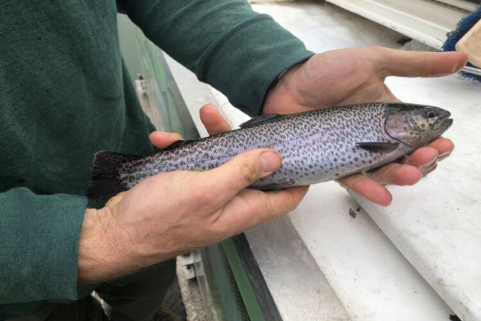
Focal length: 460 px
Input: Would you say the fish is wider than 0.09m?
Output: No.
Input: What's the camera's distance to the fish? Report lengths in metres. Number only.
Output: 0.381
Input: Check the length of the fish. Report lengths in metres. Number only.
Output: 0.300
